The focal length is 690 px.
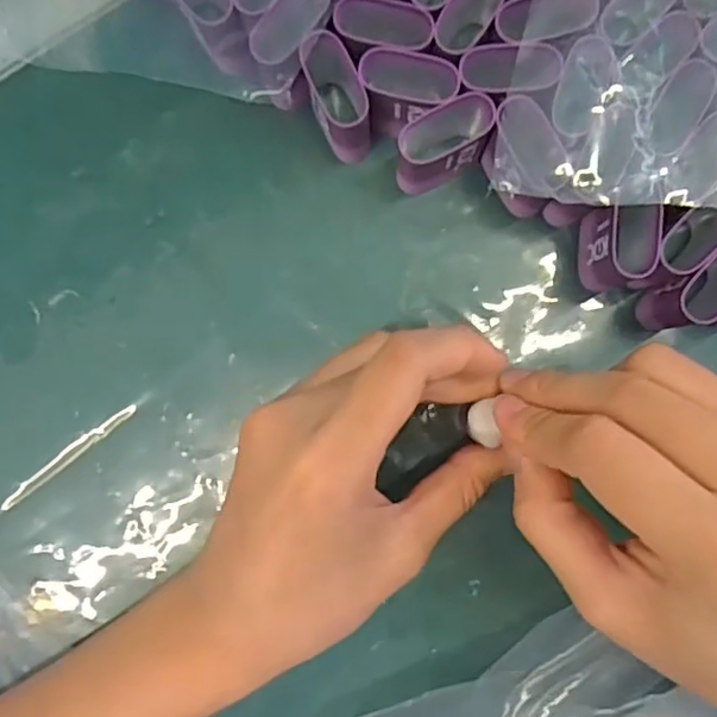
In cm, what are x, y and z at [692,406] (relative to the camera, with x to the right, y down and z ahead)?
(9.0, 1.3, 18.5)

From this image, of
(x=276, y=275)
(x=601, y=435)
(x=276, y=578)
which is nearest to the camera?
(x=601, y=435)

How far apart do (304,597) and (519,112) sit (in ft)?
0.566

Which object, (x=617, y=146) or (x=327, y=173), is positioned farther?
(x=327, y=173)

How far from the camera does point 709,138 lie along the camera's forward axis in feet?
0.757

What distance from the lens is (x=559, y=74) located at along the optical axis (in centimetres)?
23.3

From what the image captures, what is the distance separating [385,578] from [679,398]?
0.101 metres

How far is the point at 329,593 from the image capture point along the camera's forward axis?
0.209 metres

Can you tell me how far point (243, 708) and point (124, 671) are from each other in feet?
0.236

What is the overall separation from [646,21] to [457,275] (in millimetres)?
108

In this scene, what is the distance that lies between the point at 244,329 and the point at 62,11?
14.9 cm

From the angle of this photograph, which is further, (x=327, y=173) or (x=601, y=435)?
(x=327, y=173)

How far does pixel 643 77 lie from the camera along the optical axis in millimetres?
233

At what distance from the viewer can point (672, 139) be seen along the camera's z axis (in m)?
0.232

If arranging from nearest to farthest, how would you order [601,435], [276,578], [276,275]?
[601,435] < [276,578] < [276,275]

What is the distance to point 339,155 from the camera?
10.78 inches

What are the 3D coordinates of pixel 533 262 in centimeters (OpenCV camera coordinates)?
(7.0, -3.8, 27.6)

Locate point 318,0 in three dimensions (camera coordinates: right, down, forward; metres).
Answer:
(-0.014, -0.122, 0.237)

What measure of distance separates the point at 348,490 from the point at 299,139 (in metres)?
0.152

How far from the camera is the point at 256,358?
0.900ft

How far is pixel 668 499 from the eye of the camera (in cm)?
17.0

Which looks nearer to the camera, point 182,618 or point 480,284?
point 182,618

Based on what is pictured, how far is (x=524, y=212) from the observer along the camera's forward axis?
27.2 cm
